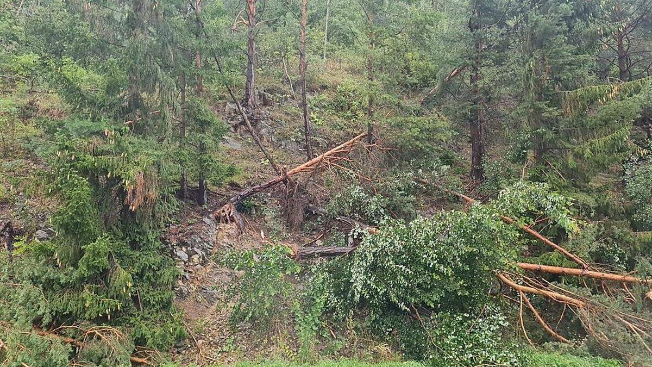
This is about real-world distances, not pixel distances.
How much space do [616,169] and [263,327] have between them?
9.76m

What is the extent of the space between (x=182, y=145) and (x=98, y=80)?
2.13 m

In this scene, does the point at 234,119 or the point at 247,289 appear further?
the point at 234,119

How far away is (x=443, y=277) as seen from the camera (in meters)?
6.71

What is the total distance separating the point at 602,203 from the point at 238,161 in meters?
9.98

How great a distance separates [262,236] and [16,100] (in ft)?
26.6

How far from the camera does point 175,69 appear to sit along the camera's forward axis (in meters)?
8.06

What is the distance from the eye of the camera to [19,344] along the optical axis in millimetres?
4539

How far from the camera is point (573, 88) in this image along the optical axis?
889cm

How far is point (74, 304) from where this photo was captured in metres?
5.56

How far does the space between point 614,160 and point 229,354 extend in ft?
29.0

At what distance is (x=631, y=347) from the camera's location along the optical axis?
5.90 meters

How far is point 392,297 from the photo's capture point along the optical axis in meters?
6.61

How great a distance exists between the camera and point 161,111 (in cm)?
710

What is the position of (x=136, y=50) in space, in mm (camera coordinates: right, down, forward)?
(-3557, -2494, 6805)

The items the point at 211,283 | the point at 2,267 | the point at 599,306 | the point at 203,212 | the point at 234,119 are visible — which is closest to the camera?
the point at 2,267

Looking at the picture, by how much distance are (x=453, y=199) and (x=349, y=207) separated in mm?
3561

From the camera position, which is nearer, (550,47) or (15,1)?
(550,47)

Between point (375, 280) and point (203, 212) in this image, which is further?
point (203, 212)

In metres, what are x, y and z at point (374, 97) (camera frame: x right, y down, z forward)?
(1.41, -2.50, 10.52)

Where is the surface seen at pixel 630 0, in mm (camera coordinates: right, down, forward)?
(9778, -5862, 11664)

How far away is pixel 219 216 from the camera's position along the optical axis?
964 cm

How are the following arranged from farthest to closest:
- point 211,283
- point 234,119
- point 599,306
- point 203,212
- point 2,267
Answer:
point 234,119 > point 203,212 > point 211,283 > point 599,306 > point 2,267
